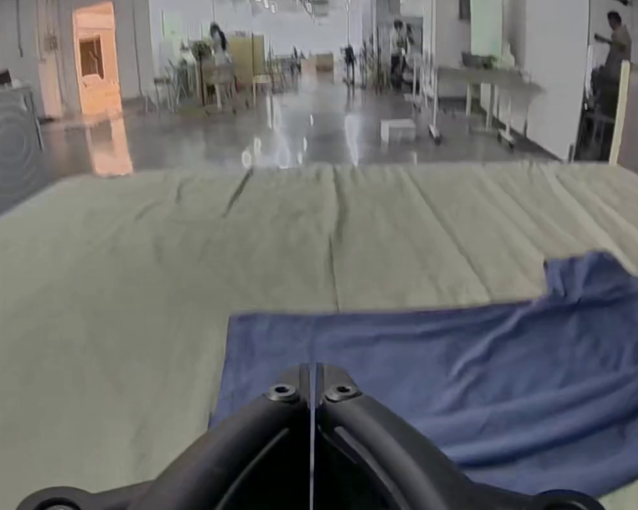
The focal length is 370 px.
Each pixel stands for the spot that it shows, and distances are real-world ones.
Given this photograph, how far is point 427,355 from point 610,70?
15.473 feet

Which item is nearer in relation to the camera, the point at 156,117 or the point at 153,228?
the point at 153,228

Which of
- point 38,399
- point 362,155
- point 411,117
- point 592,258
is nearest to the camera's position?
point 38,399

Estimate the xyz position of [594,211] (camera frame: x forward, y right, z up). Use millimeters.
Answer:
(703, 650, 81)

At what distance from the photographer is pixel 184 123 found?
4583 mm

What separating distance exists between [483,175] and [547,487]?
2.751 ft

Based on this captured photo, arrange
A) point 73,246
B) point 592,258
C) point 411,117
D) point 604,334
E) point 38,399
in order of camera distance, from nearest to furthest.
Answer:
point 38,399 < point 604,334 < point 592,258 < point 73,246 < point 411,117

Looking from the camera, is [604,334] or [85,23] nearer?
[604,334]

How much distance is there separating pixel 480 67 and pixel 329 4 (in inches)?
179.39

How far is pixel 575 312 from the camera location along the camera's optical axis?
424 millimetres

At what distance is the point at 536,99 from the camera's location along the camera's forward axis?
2.88 meters

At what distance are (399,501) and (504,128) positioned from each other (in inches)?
183.23

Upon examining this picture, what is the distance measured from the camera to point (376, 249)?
23.50 inches

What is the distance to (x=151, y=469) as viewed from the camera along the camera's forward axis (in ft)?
0.88

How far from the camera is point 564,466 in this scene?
252mm

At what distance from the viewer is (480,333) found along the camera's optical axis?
1.360 ft

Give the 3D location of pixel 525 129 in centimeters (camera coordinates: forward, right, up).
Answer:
(319.5, 211.6, 121.8)

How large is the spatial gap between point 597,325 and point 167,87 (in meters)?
6.81

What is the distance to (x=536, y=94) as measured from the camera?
284.0 cm

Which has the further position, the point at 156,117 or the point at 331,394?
the point at 156,117

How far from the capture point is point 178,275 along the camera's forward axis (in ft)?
1.76

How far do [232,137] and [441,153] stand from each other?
218.2 centimetres

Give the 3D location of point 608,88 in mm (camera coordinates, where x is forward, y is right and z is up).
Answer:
(3036, 3357, 1772)
